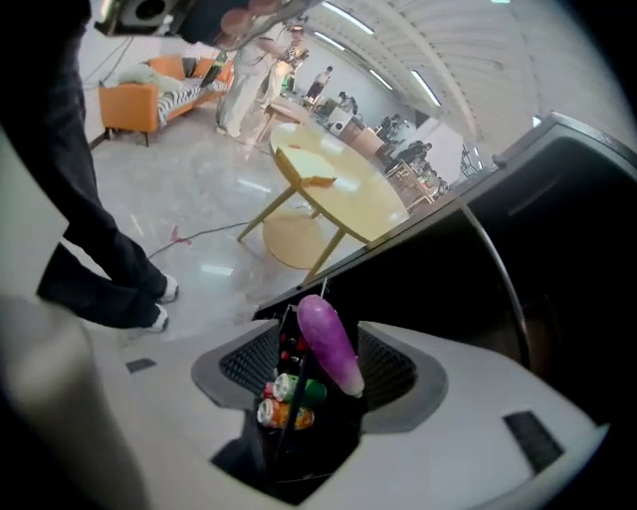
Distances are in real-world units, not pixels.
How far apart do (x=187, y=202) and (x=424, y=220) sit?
3.951ft

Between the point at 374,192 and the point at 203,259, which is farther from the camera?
the point at 203,259

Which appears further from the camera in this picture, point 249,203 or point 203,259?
point 249,203

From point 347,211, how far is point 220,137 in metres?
1.83

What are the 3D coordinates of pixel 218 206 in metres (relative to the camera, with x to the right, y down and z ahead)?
(-0.679, -0.300, 0.909)

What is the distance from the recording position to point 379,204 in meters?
0.44

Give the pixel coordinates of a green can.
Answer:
(315, 391)

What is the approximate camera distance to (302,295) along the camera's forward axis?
339 mm

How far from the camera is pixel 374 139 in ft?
6.90

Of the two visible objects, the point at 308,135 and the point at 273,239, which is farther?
the point at 273,239

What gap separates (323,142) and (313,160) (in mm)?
250

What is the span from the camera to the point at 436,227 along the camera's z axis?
5.12 inches

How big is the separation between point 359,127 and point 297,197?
6.325ft

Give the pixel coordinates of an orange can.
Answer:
(286, 413)

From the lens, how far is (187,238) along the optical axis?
709 mm

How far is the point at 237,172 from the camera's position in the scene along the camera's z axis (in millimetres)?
1136

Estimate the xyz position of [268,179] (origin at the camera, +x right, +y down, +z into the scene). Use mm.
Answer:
(-450, -653, 1283)

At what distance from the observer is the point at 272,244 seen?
2.246 ft

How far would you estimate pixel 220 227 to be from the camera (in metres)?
0.85
